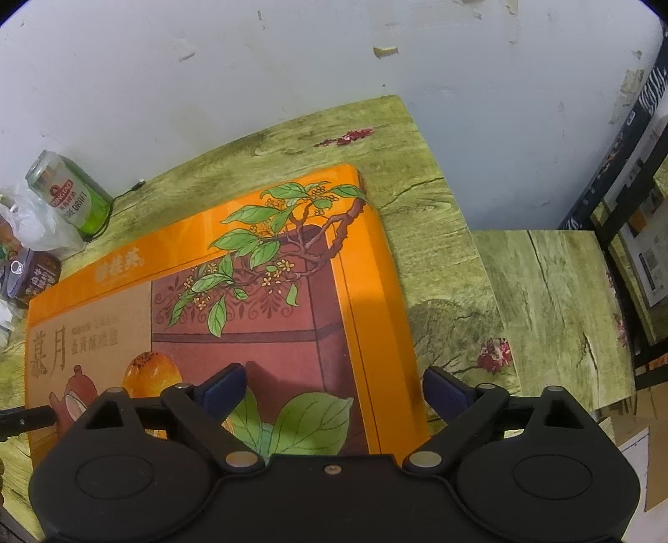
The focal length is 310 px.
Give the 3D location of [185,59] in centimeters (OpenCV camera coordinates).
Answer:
(-17.4, -27.3, 25.9)

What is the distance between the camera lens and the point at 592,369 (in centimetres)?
42.2

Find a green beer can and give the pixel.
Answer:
[69, 194]

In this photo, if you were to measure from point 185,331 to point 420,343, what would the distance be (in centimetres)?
16.0

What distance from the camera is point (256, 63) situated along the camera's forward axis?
0.289 meters

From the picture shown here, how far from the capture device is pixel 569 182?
0.514 m

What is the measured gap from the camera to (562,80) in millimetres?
299

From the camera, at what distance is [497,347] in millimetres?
206

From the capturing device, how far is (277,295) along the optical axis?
154mm

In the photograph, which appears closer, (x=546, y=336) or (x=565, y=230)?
(x=546, y=336)

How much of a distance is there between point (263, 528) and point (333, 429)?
0.299 feet

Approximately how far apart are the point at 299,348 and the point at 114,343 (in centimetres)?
13.7

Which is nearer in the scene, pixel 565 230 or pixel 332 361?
pixel 332 361

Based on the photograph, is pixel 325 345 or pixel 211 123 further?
pixel 211 123

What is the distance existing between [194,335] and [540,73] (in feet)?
1.745

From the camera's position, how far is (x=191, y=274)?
17.2 centimetres

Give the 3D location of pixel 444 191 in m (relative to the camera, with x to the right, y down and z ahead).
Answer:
(0.104, -0.096, 0.270)

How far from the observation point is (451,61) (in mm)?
301
